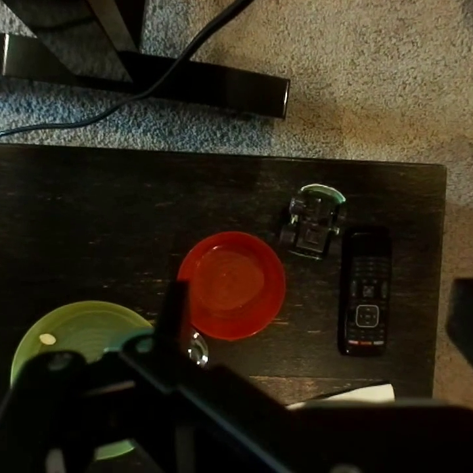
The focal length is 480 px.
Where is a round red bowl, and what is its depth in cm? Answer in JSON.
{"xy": [232, 268], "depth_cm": 57.0}
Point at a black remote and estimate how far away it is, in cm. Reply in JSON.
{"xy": [366, 240], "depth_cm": 56.3}
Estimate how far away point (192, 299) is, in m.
0.565
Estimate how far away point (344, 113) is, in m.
0.989
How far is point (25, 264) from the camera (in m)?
0.567
